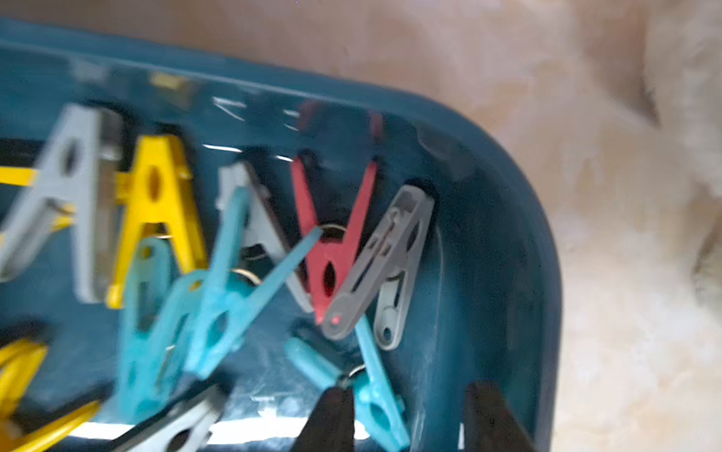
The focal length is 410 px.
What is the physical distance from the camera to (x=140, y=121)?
0.482 feet

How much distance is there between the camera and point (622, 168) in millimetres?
166

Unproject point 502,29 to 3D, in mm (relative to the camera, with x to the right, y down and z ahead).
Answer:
(59, -75, 158)

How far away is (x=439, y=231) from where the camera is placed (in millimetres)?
160

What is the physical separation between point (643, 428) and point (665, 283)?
61 millimetres

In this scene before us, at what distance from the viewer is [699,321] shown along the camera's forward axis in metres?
0.17

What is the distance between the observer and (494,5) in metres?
0.16

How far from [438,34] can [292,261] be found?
10.0cm

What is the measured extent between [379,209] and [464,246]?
0.04 m

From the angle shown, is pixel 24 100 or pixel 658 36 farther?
pixel 24 100

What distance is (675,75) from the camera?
0.10 m

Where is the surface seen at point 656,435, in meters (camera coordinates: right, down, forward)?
(0.132, 0.087, 0.180)

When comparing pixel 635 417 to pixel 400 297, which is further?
pixel 635 417

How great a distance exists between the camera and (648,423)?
0.587 ft

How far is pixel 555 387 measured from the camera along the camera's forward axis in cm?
10.4

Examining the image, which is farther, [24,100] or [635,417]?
[635,417]

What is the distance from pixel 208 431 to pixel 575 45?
0.20 meters
